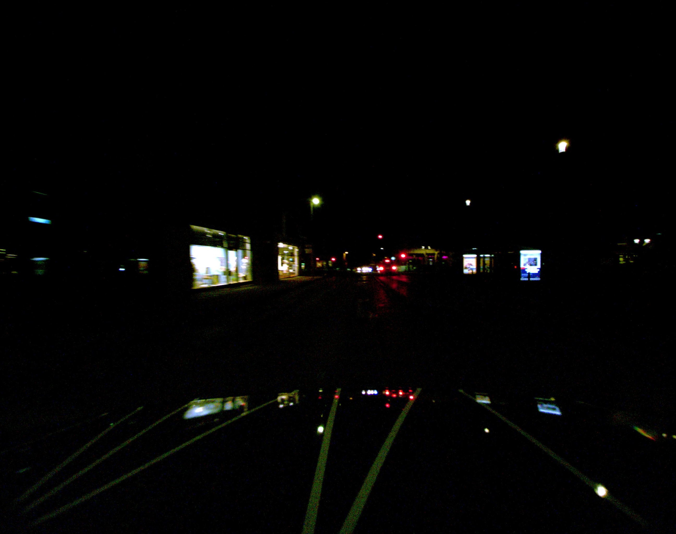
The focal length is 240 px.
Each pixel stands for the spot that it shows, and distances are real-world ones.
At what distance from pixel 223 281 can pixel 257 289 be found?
8.53 feet

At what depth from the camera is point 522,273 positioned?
1491cm

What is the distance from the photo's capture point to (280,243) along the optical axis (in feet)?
75.2

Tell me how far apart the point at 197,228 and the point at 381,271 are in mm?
21526

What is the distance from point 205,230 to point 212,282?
3094 millimetres

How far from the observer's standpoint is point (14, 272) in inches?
419

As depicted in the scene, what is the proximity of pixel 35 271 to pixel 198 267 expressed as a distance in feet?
22.6

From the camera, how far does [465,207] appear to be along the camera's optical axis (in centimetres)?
4637

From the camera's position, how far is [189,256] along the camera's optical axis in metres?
11.6

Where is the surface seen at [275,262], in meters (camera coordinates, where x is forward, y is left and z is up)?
(21.82, 5.85, 0.65)

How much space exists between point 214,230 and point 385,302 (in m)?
10.2

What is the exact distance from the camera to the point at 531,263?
1489cm

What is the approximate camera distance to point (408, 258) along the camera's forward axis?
45.7 metres

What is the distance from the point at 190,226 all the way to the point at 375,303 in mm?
9616

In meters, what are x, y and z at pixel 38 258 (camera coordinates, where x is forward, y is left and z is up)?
(11.41, 14.45, 0.56)

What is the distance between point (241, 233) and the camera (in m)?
16.1

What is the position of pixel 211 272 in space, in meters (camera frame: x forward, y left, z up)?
(14.34, 7.75, -0.16)

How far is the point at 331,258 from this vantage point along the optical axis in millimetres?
60161
